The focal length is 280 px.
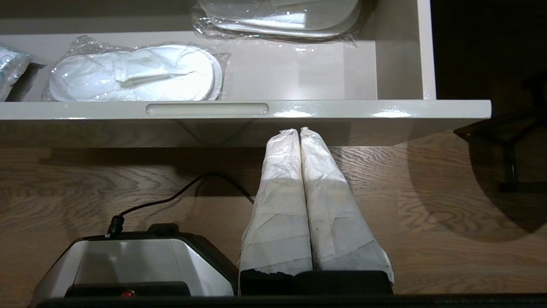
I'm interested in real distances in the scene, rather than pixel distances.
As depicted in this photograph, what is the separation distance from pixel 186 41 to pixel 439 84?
0.786 meters

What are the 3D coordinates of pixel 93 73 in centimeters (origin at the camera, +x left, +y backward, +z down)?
(29.6, -44.3, -13.4)

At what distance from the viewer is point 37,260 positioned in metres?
0.832

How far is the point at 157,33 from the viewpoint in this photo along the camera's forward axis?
1.630 ft

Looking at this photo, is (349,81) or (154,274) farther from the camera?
(154,274)

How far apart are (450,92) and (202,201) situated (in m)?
0.852

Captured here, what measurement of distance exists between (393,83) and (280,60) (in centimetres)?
19.6

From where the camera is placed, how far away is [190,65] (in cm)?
45.0

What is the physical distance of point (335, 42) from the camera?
48.5 centimetres

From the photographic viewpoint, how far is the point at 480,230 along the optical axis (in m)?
0.813

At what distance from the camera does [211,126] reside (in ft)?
1.016

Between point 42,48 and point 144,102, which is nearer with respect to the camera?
point 144,102

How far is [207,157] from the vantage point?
0.857 m

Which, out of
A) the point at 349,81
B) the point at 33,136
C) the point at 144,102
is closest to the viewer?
the point at 144,102

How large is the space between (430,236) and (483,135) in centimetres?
35.1

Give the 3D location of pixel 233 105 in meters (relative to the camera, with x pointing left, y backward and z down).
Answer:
(0.042, -0.276, -0.050)

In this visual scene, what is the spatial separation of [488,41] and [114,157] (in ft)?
4.136

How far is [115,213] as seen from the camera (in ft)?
2.769

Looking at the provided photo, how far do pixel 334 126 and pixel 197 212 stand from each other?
0.640 meters

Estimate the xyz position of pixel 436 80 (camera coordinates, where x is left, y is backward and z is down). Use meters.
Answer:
(-0.515, -0.869, -0.238)

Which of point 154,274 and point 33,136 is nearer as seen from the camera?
point 33,136

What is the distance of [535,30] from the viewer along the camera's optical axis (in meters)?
0.885

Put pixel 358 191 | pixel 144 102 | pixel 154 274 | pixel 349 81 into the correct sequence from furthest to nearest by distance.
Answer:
pixel 358 191 → pixel 154 274 → pixel 349 81 → pixel 144 102
